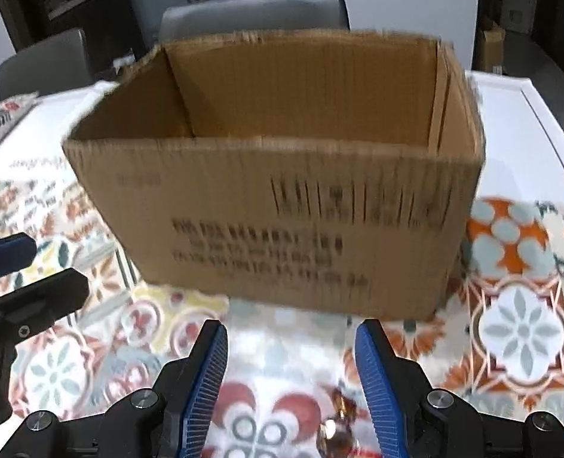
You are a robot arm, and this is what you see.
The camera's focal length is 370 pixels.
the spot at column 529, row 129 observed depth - 38.3 centimeters
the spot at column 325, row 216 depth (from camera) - 17.8 centimeters
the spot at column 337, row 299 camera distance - 24.3 centimeters
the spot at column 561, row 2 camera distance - 177.7 centimeters
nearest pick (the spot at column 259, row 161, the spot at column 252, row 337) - the spot at column 259, row 161
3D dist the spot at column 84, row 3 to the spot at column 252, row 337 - 248.9 centimeters
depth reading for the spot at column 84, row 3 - 178.5 centimeters
